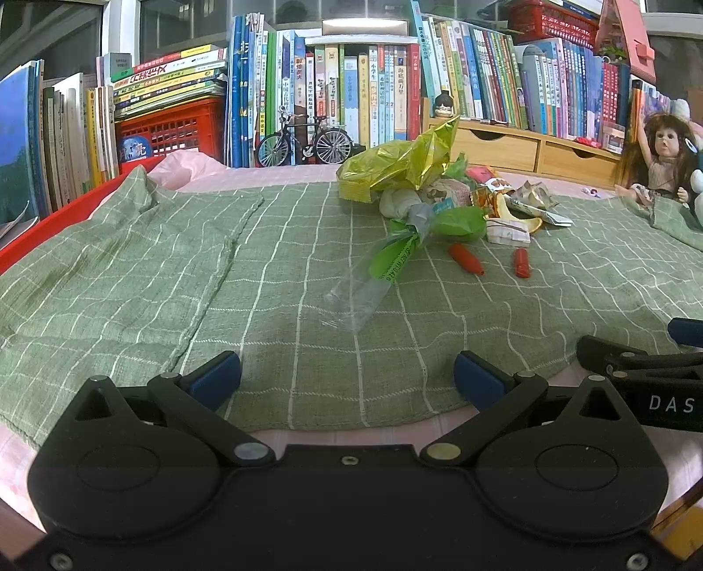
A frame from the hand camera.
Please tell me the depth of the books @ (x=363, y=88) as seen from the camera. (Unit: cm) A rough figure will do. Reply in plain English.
The estimated depth of the books @ (x=363, y=88) from the camera is 54 centimeters.
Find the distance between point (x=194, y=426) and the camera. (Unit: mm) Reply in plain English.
Point (x=194, y=426) is at a depth of 66 millimeters.
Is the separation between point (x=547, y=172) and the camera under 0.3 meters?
Nope
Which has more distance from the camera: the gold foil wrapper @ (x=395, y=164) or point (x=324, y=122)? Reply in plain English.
Of the two, point (x=324, y=122) and the gold foil wrapper @ (x=395, y=164), the farther is point (x=324, y=122).
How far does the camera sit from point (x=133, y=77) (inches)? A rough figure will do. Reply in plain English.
From the lens, point (x=133, y=77) is about 17 inches away.
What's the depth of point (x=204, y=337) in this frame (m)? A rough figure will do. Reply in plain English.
The z-distance from the camera to point (x=204, y=337) is 0.17 meters.
